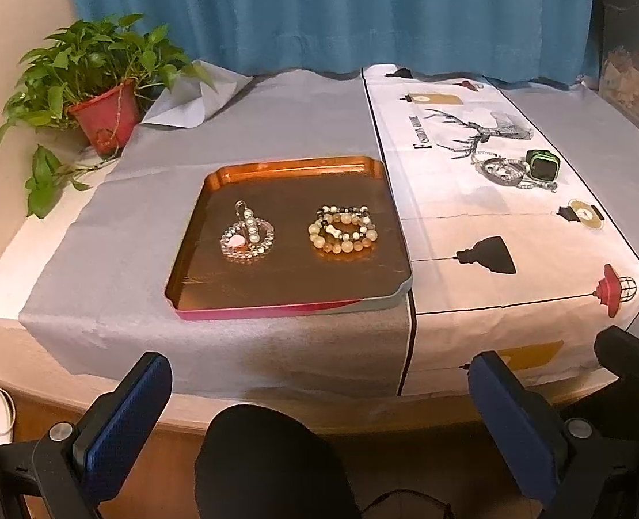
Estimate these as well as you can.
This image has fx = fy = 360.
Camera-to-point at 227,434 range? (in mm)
262 millimetres.

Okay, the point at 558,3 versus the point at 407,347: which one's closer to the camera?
The point at 407,347.

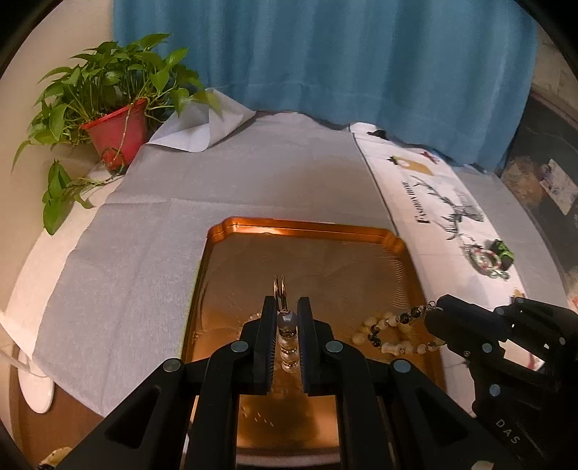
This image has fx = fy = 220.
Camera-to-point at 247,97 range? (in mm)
452 millimetres.

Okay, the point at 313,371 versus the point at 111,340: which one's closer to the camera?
The point at 313,371.

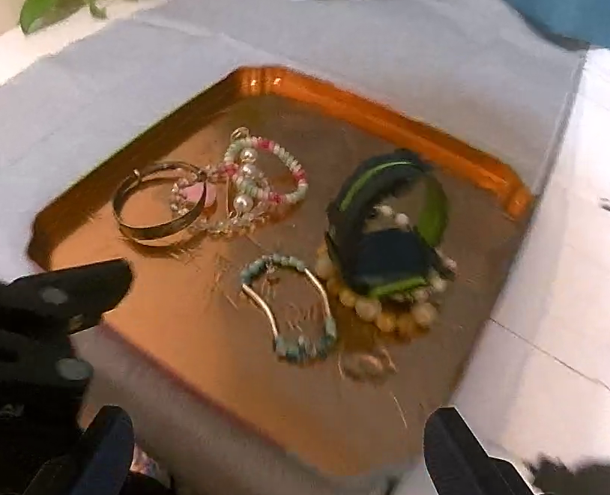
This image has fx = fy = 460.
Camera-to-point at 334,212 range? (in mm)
212 millimetres.

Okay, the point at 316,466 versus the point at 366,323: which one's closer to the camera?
The point at 316,466.

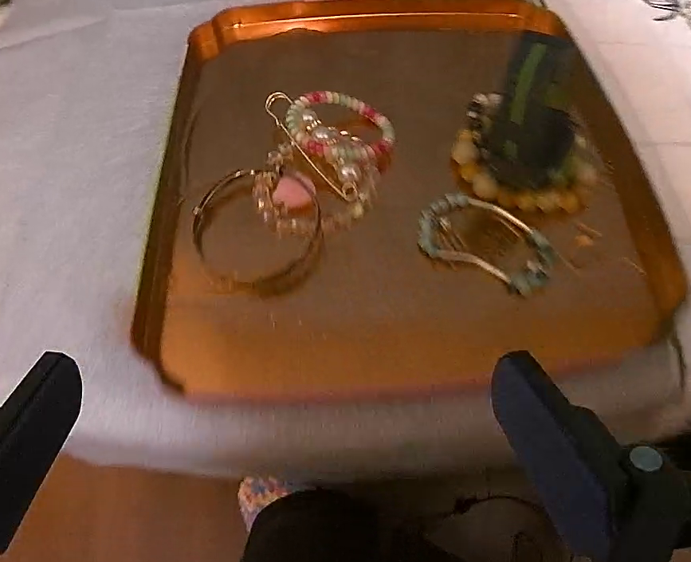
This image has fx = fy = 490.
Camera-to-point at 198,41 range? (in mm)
282 millimetres.

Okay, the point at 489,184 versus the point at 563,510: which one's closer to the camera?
The point at 563,510.

